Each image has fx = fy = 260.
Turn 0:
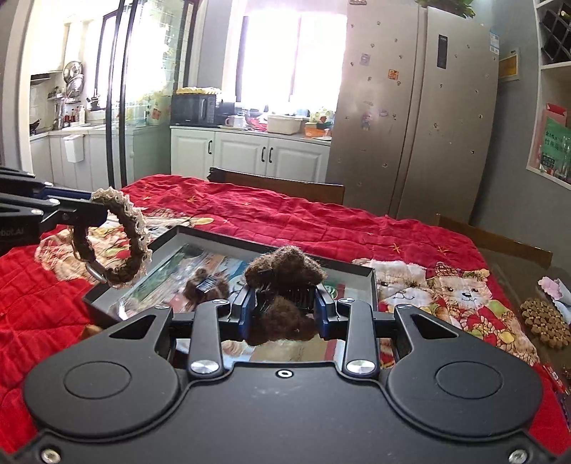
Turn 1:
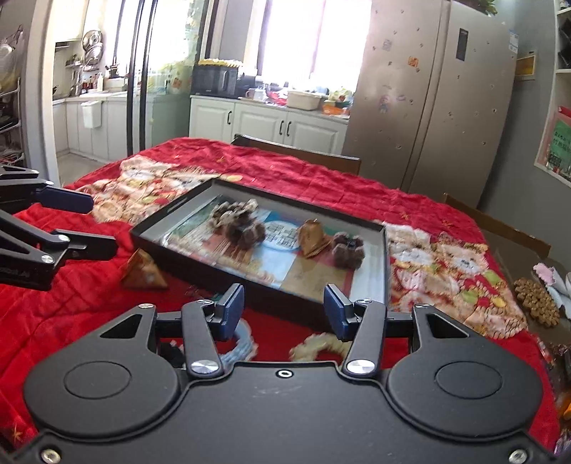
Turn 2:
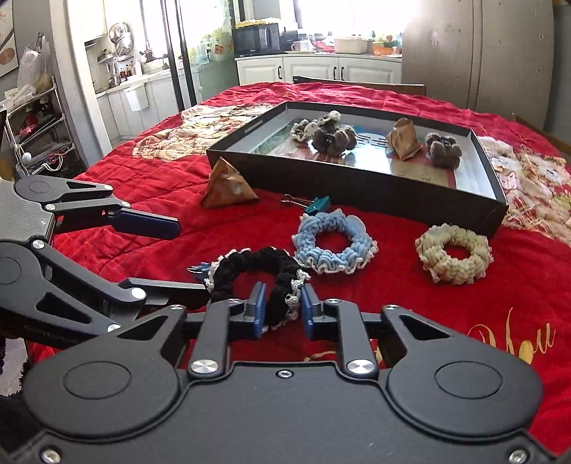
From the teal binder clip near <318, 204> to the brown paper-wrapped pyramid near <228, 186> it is 0.1 m.
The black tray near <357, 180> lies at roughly 0.2 m from the camera.
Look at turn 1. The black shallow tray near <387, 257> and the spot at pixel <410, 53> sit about 1.3 m from each other.
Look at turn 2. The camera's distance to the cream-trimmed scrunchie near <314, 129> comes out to 0.3 m.
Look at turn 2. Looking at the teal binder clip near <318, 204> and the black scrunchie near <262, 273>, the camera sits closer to the black scrunchie.
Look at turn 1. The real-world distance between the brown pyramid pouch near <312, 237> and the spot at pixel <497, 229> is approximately 0.8 m.
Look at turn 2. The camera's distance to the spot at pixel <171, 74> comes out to 1.6 m.
